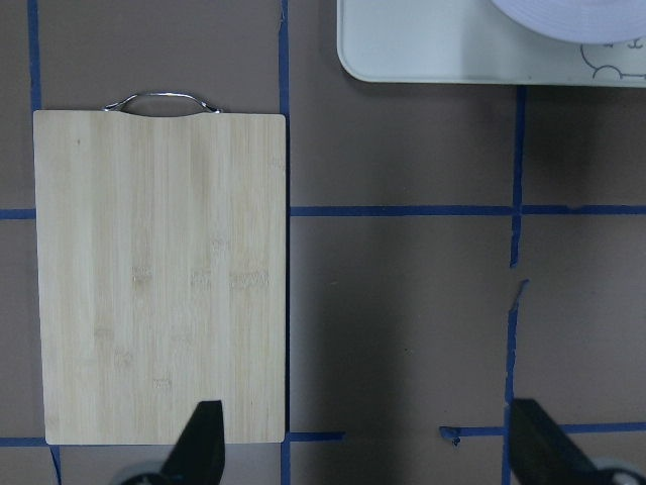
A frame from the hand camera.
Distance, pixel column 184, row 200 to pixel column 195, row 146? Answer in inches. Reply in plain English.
I get 2.1 inches.
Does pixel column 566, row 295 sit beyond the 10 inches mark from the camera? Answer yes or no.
yes
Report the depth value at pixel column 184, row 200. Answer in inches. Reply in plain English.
About 17.7 inches from the camera.
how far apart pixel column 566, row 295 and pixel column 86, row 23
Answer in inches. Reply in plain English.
Somewhere around 21.7 inches.
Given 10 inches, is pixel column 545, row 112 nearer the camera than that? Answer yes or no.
no
